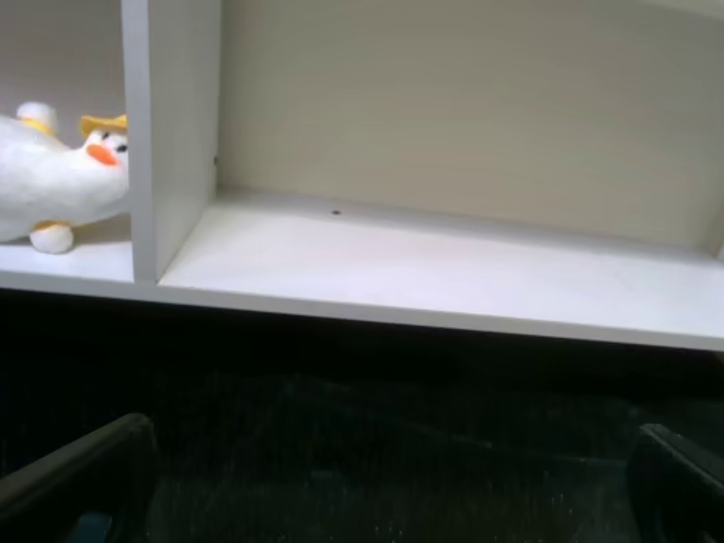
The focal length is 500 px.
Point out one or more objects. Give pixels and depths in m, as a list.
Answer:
- white duck [26,172]: 0.306 m
- divider wall [174,136]: 0.328 m

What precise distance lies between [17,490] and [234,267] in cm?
28.2

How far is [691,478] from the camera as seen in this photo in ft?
0.25

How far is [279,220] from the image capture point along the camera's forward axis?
0.43 metres

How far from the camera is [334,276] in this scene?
0.35 meters

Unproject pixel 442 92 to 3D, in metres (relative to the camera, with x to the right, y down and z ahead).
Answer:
(0.075, -0.165, 0.452)

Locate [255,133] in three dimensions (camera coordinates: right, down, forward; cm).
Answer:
(-9.8, -12.9, 46.8)

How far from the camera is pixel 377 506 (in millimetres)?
295

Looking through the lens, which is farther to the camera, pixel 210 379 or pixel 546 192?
pixel 546 192

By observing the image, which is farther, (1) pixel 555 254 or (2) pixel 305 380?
(1) pixel 555 254

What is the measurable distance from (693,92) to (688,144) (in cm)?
5.0

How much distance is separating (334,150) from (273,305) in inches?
8.16

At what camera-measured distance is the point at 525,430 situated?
37.0 cm

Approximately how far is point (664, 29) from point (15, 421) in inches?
23.31

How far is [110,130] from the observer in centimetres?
33.4

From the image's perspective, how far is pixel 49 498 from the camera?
0.07 meters

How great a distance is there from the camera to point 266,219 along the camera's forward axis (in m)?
0.43

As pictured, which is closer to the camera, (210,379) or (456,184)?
(210,379)
